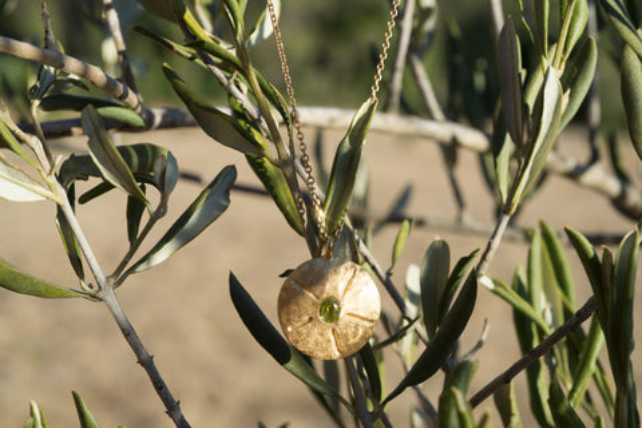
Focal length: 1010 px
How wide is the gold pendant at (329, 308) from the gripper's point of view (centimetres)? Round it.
2 cm
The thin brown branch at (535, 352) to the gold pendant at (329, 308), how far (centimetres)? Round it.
5 cm
